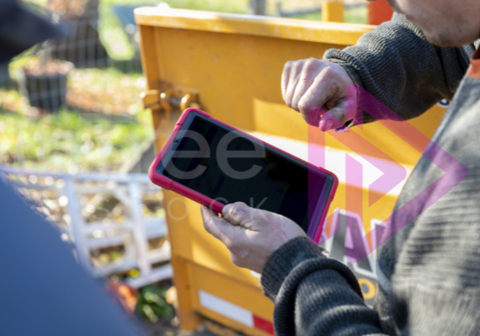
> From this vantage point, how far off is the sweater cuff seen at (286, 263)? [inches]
Its depth is about 35.9 inches.
